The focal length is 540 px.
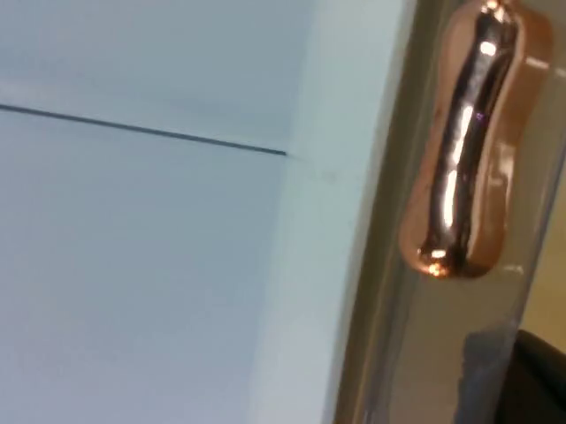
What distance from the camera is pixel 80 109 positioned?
354 millimetres

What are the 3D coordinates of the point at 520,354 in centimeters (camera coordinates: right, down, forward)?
(4.4, 2.5, 10.4)

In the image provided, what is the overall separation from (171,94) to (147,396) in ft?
0.799

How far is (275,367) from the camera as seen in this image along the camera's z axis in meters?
0.487

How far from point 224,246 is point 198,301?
50 millimetres

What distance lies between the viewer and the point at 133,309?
41.5 cm

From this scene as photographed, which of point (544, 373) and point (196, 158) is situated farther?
point (196, 158)

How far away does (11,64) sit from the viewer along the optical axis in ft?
1.079

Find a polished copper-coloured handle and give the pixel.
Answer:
(464, 140)

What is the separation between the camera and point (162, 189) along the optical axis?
1.290 ft

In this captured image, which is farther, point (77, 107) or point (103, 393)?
point (103, 393)

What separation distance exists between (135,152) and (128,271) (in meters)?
0.090

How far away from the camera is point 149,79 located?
0.364m

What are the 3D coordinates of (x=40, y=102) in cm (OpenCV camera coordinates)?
(-15.4, -7.5, 34.2)

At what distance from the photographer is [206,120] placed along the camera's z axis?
39.0 centimetres

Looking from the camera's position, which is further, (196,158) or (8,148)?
(196,158)

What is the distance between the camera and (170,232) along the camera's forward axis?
407mm

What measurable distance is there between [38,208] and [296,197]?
7.46 inches
